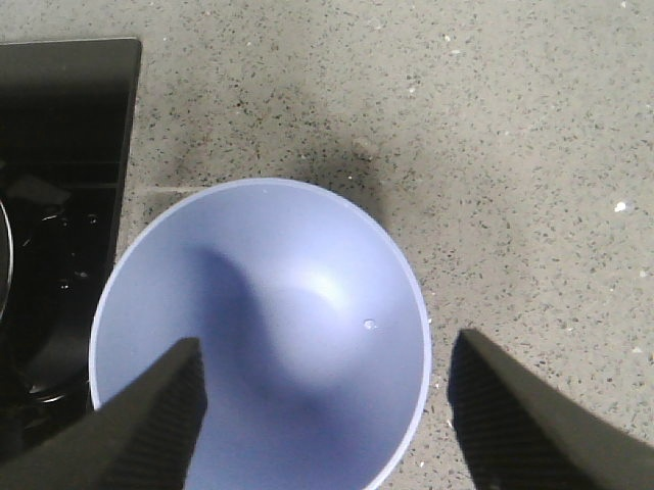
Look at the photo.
The surface at (x=500, y=112) — depth in meters?
0.301 metres
Please determine how far apart the surface at (x=415, y=110) and the surface at (x=502, y=154) are. (in meters)
0.058 metres
Which is closest to the camera between the surface at (x=300, y=323) and the surface at (x=156, y=147)?
the surface at (x=300, y=323)
Distance of the surface at (x=611, y=76) from the lens in meters?
0.298 metres
How far apart, point to point, are the surface at (x=300, y=323) and the surface at (x=156, y=147) in meters?
0.150 metres
